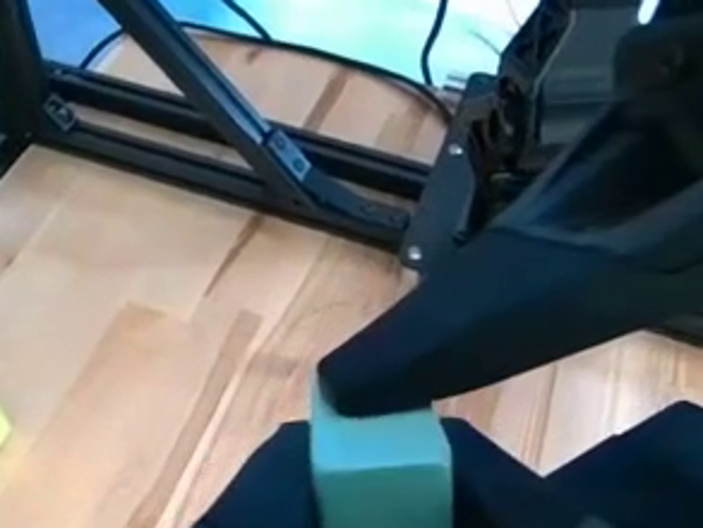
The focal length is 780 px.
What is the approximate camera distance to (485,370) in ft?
0.33

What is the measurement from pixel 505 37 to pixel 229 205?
0.999ft

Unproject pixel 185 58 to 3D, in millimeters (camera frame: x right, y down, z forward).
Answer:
(-104, -127, 488)

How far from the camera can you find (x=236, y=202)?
0.56 metres

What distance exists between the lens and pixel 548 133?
0.43 meters

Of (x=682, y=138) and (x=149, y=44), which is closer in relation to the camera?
(x=682, y=138)

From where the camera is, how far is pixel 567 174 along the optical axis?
12.2 centimetres

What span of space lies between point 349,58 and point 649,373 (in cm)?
35.4

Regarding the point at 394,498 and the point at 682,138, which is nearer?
the point at 394,498

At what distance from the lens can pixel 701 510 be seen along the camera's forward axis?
0.12 meters

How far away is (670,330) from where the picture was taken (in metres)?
0.52

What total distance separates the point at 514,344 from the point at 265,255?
1.451 feet

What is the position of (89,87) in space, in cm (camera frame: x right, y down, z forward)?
(-20.4, -13.6, 60.1)

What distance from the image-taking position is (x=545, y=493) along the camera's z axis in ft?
0.27

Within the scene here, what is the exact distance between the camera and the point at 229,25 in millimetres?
692

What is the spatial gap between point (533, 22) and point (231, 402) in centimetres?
26.8

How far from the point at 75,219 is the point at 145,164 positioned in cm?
6.6

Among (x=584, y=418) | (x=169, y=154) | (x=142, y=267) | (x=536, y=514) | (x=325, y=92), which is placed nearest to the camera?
(x=536, y=514)

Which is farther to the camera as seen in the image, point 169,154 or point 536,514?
point 169,154

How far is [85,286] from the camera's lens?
0.51 metres

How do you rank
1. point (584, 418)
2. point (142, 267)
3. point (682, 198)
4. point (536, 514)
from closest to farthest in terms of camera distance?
point (536, 514) → point (682, 198) → point (584, 418) → point (142, 267)

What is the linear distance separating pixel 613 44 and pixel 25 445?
1.258 ft

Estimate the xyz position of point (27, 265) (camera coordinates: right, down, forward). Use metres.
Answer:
(-0.219, 0.001, 0.513)
